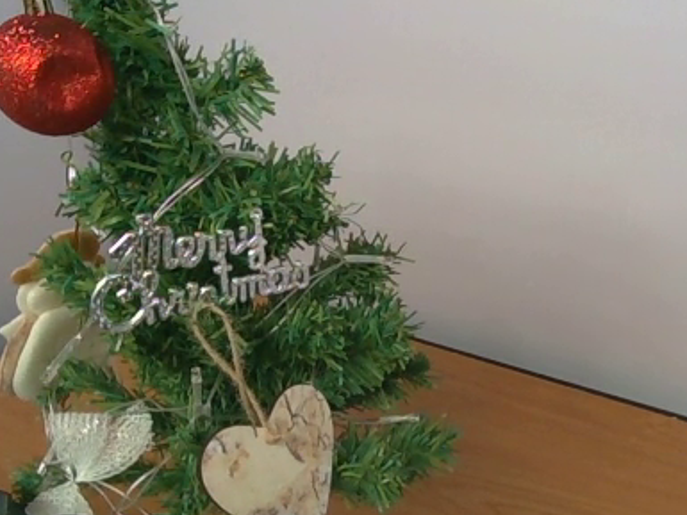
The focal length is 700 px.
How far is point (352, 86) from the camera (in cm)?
73.9
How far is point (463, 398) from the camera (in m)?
0.74
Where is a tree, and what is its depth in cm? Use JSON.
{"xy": [338, 334], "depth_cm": 36.0}
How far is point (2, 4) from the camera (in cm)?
79.1
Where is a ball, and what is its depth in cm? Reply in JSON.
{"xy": [49, 73], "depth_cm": 27.6}
